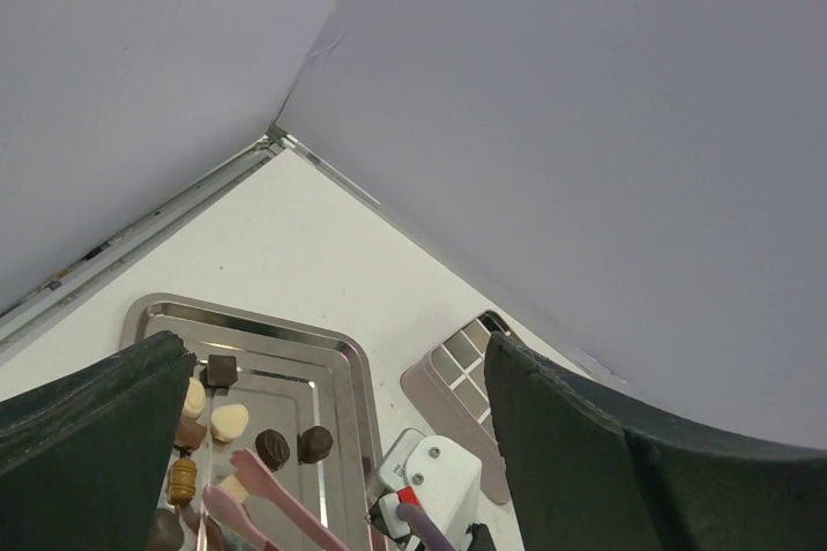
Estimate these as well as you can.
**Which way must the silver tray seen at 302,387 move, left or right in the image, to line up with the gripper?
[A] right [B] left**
[A]

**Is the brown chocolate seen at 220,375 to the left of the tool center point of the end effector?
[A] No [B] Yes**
[B]

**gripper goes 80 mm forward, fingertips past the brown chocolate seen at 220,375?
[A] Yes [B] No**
[B]

